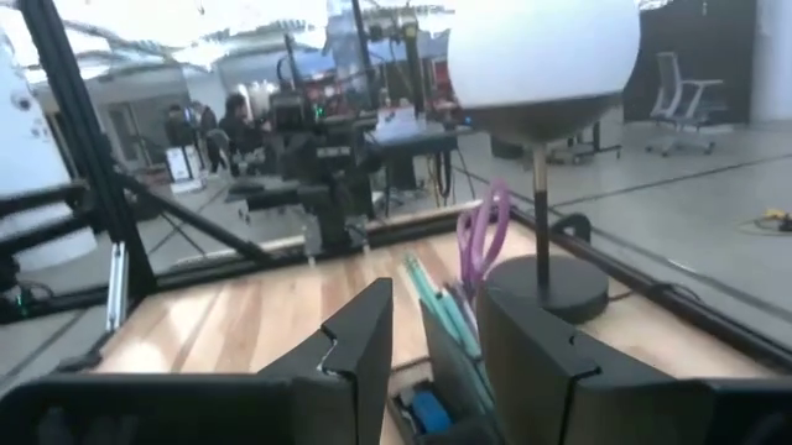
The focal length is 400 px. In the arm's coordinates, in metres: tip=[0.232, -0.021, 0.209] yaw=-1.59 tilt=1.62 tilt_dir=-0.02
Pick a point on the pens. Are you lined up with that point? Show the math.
Pens: at (436, 308)
Where the gripper would land if it went straight down: below the image
Gap right in the image ≈ 0.009 m
Gap up in the image ≈ 0.211 m
Image right, in the arm's axes = (cos(yaw), sin(yaw)) = (cos(-1.59), sin(-1.59)) = (-0.019, -1.000)
Image up, in the arm's axes = (-sin(yaw), cos(yaw)) = (1.000, -0.019)
Move = gap right × image right + gap up × image up = 0.009 × (-0.019, -1.000) + 0.211 × (1.000, -0.019) = (0.211, -0.013) m
Goal = tip + move = (0.232, -0.021) + (0.211, -0.013) = (0.443, -0.034) m
Length of the move = √(0.211² + (-0.013)²) = 0.211 m
Lined up (within 0.02 m)? 0.211 ≥ 0.02, so no
